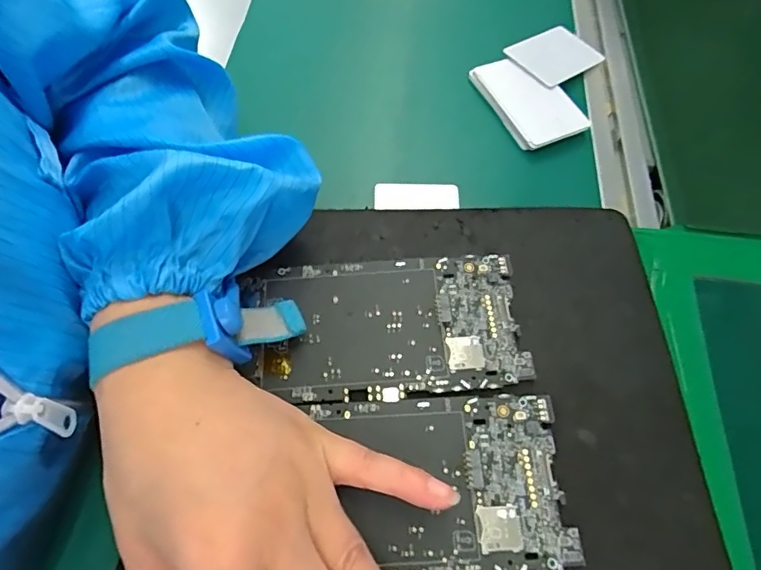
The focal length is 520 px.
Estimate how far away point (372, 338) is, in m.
0.266
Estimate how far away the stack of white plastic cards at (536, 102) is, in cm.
42.0
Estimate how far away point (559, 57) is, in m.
0.451
